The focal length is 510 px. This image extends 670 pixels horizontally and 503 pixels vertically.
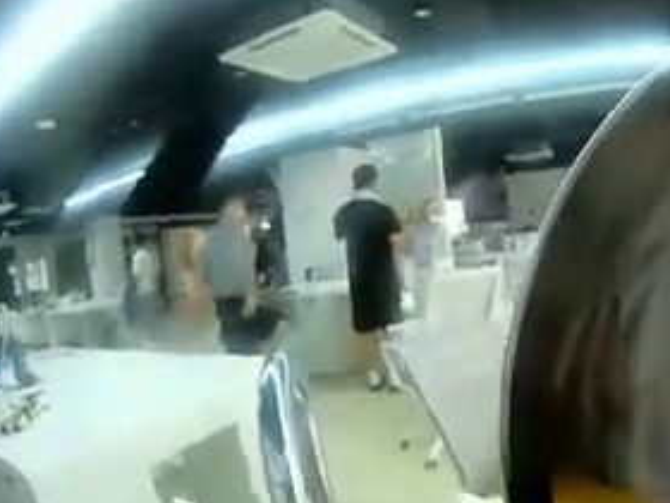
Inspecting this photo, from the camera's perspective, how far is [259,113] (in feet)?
15.537

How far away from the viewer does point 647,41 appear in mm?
3468

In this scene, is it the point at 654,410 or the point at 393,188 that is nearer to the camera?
the point at 654,410

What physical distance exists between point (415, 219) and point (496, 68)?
1.521 meters

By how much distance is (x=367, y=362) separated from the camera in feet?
13.241

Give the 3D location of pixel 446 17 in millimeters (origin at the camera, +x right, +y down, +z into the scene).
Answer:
(703, -1691, 3335)

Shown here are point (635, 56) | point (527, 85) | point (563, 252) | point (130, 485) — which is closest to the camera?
point (563, 252)

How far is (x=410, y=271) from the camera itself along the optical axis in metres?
3.882

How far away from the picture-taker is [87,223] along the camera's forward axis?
529.8cm

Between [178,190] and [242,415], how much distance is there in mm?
3895

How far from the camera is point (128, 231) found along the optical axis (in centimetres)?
525.7

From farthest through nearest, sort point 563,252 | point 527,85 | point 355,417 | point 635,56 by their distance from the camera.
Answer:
point 527,85
point 635,56
point 355,417
point 563,252

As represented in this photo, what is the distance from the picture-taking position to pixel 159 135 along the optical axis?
4.779 m

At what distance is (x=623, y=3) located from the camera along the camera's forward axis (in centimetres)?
298.6

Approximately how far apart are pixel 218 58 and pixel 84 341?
348.7 cm

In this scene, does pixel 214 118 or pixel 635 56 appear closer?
pixel 635 56

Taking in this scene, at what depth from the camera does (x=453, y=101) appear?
15.320 feet

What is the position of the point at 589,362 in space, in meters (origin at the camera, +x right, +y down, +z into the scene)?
(0.060, 0.027, 0.108)

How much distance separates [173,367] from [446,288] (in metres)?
1.287

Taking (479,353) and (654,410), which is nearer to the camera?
(654,410)

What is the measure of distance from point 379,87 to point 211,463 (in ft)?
12.033

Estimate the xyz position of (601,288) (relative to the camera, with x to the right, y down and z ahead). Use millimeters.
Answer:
(62, 9, 107)

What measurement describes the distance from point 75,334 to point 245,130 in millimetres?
2889
